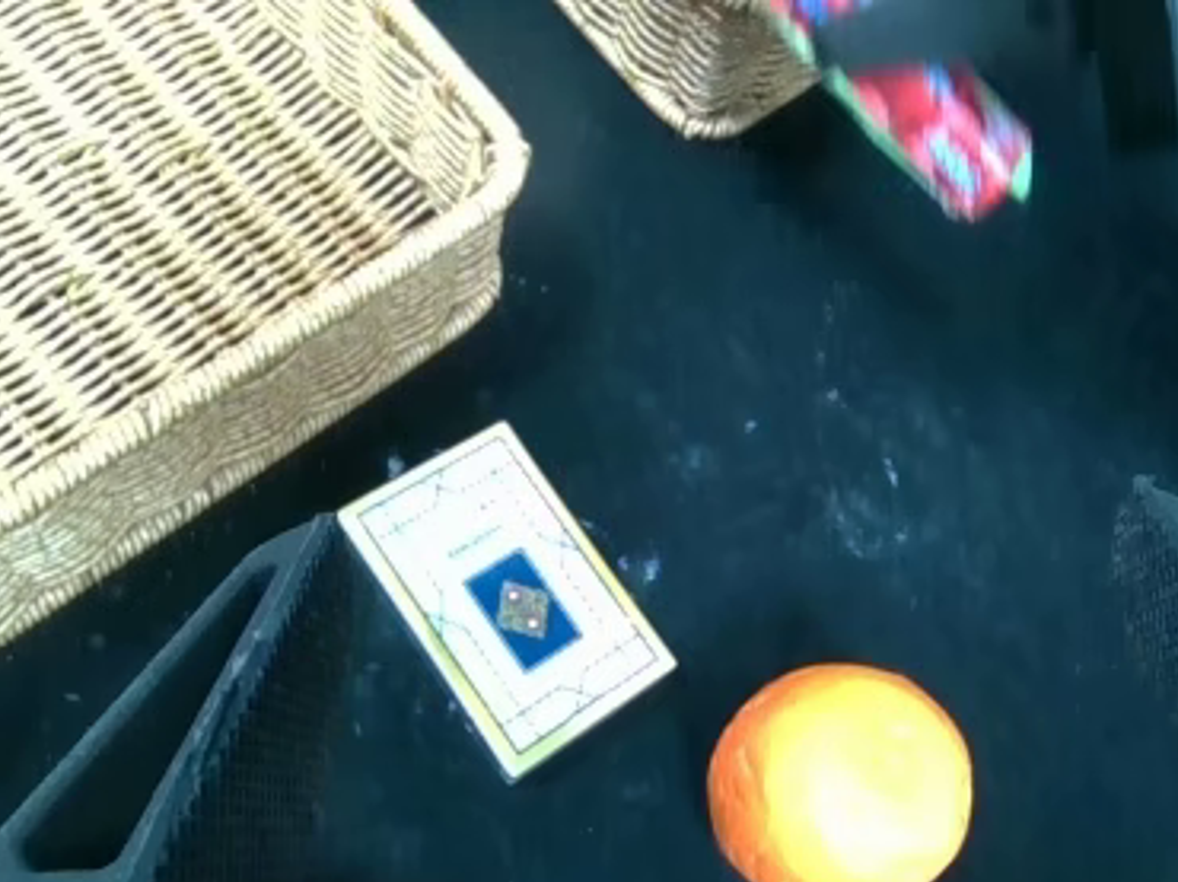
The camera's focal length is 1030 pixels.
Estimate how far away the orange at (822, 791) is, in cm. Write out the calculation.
True size ~ 7.0 cm
Opposite edges: (708, 791), (969, 791)
Size in the image = 969 - 708 = 261 px
Depth = focal length * true size / size in the image = 1030 * 7.0 / 261 = 27.6 cm
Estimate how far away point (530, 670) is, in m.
0.30
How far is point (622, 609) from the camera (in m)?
0.31
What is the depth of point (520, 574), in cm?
31.1
